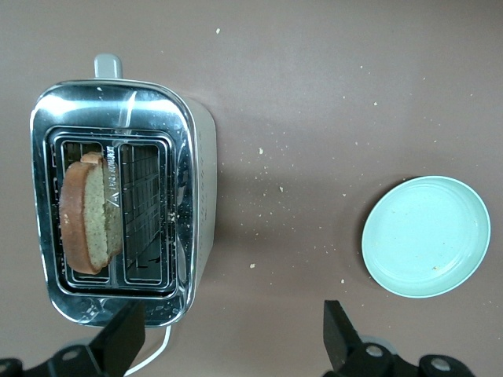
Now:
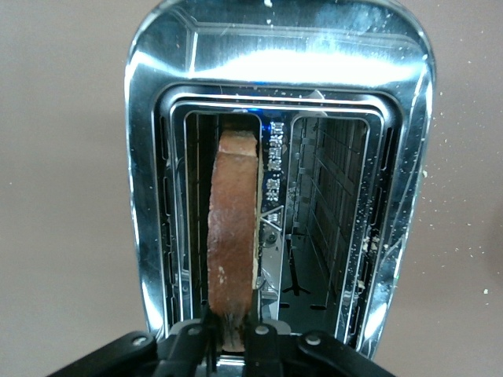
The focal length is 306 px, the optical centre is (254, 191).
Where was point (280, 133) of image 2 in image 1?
[113, 152]
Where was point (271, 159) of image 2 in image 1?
[109, 166]
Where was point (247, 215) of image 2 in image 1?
[79, 188]
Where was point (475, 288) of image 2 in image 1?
[333, 279]
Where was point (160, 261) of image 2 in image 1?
[50, 227]
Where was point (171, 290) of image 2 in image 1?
[57, 246]
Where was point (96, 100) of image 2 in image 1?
hidden
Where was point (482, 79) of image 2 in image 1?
[308, 125]
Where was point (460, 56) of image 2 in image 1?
[291, 109]
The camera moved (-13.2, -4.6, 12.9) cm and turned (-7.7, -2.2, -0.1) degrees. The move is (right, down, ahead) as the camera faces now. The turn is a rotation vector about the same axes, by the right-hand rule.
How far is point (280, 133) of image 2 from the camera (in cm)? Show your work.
In image 1: (113, 152)
Lens distortion: small
Corrected for the turn = (113, 152) rotated by (7.7, 2.2, 0.1) degrees = (124, 110)
Disparity in x = 124 - 280 = -156 px
Pixels from centre = 124 - 254 = -130 px
Depth = (focal length * move right - pixels from centre * move ahead) / disparity = (306 * (-13.2) - (-130) * 12.9) / (-156) = (-4039.2 - (-1677)) / (-156) = -2362.2 / (-156) = 15.1 cm
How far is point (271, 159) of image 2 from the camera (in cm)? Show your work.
In image 1: (109, 166)
Lens distortion: small
Corrected for the turn = (109, 166) rotated by (7.7, 2.2, 0.1) degrees = (120, 124)
Disparity in x = 120 - 271 = -151 px
Pixels from centre = 120 - 254 = -134 px
Depth = (focal length * move right - pixels from centre * move ahead) / disparity = (306 * (-13.2) - (-134) * 12.9) / (-151) = (-4039.2 - (-1728.6)) / (-151) = -2310.6 / (-151) = 15.3 cm
